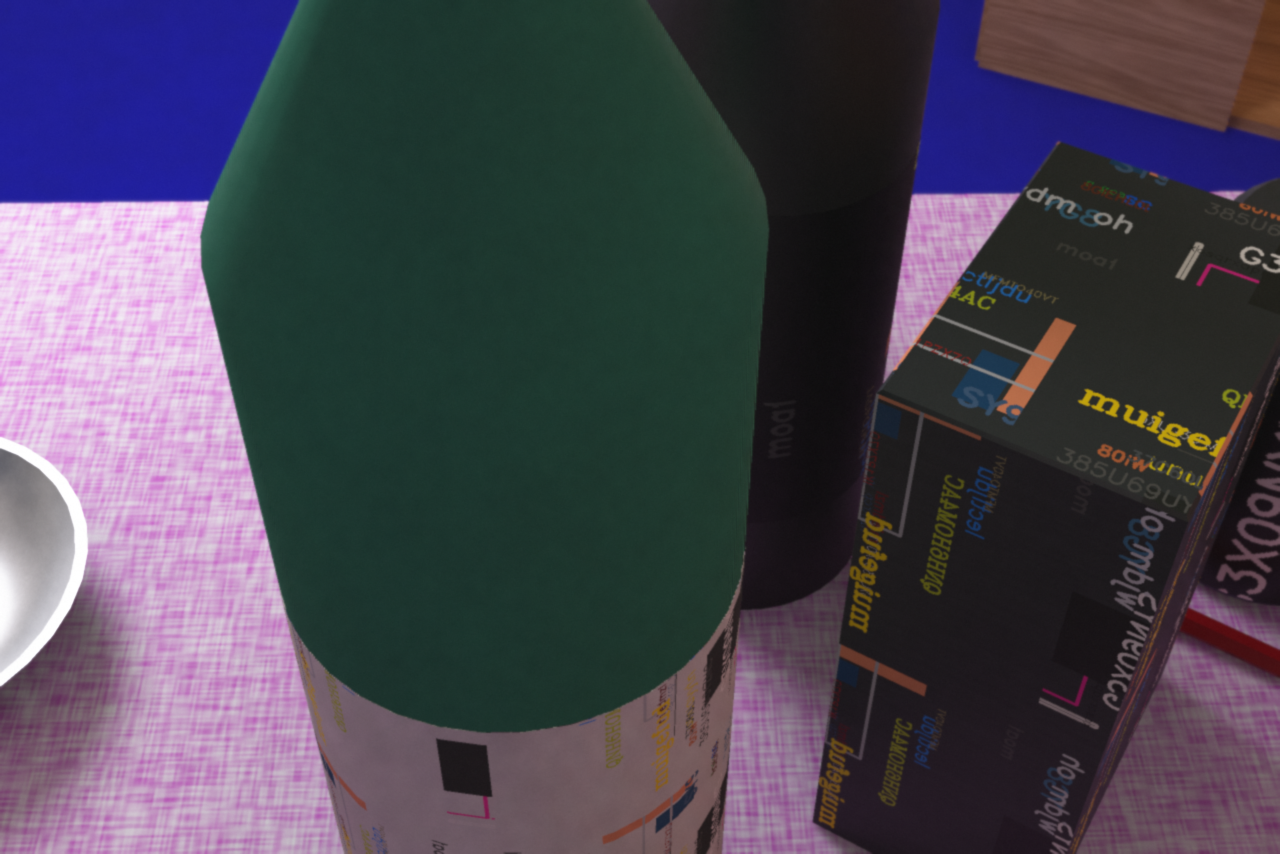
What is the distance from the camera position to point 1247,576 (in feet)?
1.62

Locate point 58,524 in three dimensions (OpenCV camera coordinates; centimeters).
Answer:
(-17.2, 2.9, 50.2)

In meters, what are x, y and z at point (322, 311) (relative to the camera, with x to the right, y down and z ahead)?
(-0.044, -0.016, 0.234)

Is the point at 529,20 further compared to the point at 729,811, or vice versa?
the point at 729,811

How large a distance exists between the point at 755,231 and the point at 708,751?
121mm

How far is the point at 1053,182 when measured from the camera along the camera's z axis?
1.242 feet

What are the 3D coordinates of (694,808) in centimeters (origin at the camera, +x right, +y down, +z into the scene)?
(1.1, 7.7, 34.3)

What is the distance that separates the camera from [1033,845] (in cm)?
40.4

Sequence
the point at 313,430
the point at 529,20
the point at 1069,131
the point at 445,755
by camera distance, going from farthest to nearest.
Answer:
1. the point at 1069,131
2. the point at 445,755
3. the point at 313,430
4. the point at 529,20

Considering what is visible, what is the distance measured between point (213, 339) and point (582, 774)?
322mm

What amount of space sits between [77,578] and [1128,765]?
29.8 cm

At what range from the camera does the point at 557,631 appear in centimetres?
27.2

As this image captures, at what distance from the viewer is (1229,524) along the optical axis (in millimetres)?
483

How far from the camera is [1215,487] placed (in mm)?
346

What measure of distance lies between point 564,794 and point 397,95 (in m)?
0.14

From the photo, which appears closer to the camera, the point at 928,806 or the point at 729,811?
the point at 928,806

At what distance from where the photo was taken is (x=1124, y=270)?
14.10 inches

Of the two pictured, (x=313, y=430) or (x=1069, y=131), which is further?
(x=1069, y=131)

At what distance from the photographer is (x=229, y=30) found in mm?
1827

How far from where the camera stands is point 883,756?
0.41 m

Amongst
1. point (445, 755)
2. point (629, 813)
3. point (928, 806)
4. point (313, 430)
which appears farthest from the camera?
point (928, 806)

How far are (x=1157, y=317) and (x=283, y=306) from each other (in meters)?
0.19
